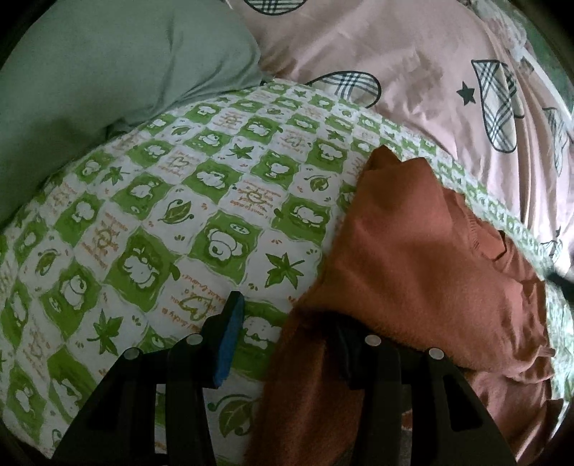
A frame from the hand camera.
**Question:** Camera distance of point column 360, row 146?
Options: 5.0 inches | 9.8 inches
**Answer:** 9.8 inches

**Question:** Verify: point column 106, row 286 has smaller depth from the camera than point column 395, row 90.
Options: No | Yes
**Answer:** Yes

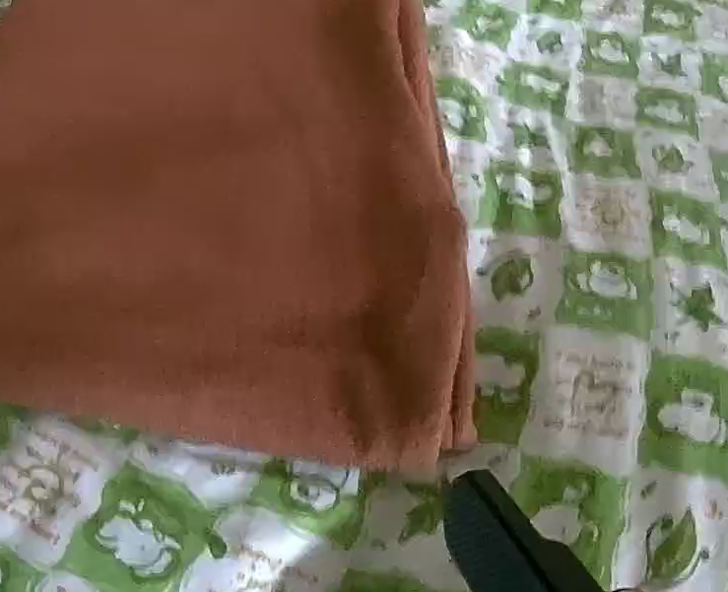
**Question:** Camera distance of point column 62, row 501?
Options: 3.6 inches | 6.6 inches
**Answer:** 6.6 inches

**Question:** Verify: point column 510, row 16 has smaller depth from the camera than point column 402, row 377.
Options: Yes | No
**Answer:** No

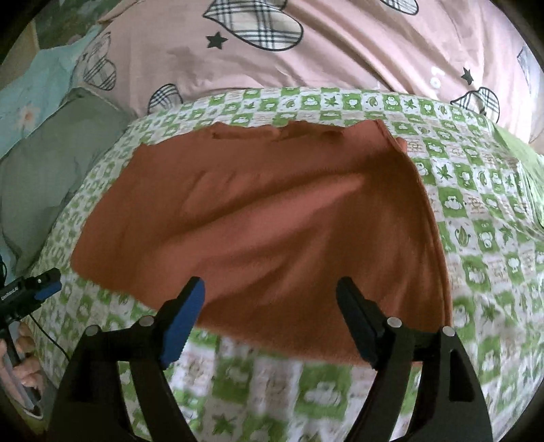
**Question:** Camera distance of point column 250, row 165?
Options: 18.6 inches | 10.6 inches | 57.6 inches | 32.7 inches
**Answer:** 10.6 inches

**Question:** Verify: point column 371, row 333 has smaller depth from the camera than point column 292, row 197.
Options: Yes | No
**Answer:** Yes

